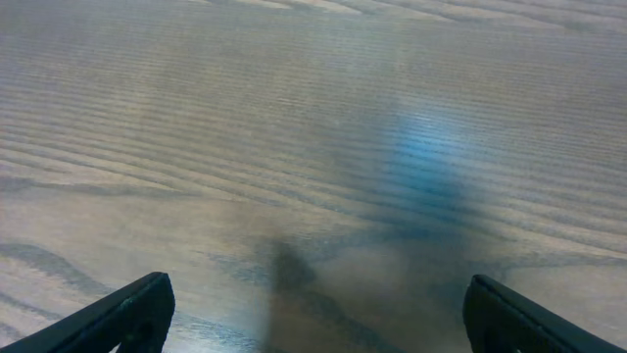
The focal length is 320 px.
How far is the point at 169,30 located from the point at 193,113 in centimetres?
9.6

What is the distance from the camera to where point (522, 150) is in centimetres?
20.0

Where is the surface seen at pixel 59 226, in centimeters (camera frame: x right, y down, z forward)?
(-15.8, 3.1, 19.4)

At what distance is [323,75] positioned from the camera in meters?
0.24

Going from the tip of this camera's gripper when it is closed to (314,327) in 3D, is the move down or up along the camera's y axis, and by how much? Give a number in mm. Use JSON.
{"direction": "down", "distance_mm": 43}

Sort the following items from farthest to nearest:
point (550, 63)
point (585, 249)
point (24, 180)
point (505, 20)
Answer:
point (505, 20) → point (550, 63) → point (24, 180) → point (585, 249)

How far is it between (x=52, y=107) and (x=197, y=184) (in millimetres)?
141

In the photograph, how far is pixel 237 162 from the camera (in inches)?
8.15

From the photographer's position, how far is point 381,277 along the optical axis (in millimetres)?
171

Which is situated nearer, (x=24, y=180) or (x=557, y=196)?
(x=557, y=196)

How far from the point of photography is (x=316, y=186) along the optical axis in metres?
0.20

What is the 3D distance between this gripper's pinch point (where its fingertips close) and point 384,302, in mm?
85

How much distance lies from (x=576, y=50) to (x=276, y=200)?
24.7 centimetres

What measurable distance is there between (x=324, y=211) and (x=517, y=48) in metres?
0.20

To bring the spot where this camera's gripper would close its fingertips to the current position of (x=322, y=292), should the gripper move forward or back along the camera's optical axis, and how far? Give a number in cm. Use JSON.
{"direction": "forward", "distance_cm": 7.4}

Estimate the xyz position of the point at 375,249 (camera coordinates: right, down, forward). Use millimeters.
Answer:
(33, 41, 178)

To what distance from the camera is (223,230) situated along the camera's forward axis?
18.7cm

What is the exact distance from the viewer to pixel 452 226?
0.594ft

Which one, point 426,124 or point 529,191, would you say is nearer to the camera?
point 529,191

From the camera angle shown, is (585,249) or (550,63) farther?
(550,63)

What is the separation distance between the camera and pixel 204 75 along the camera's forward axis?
0.24 m

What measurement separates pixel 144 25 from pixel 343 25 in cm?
17.3

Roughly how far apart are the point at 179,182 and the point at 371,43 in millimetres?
176

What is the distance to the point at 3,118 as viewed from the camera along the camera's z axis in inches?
9.29

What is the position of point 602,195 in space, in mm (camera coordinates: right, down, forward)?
(168, 11, 184)

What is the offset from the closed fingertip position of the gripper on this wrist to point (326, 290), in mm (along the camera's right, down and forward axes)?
(7, 27, 74)

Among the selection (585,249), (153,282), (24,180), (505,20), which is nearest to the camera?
(153,282)
